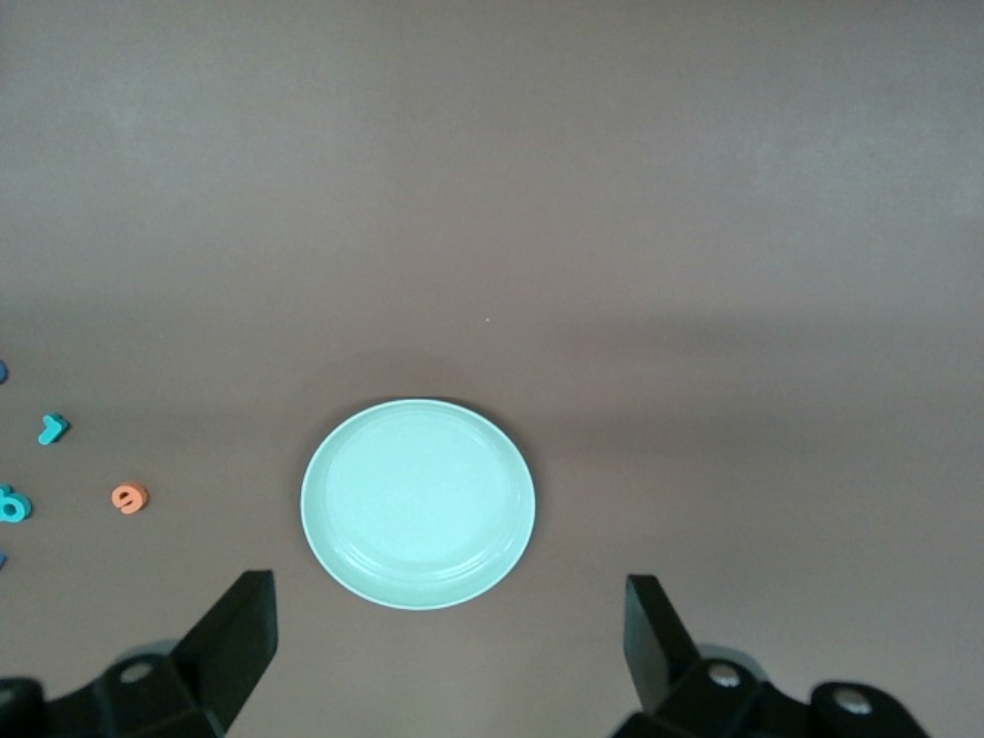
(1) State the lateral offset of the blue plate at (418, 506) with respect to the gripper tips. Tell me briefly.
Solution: Close to 5.3 centimeters to the left.
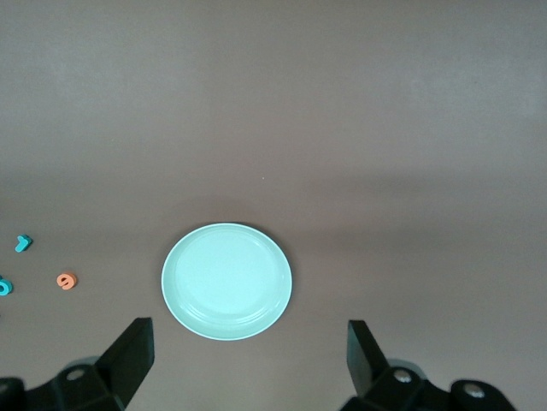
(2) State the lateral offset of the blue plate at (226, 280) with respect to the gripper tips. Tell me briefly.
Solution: Close to 6.3 centimeters to the left.
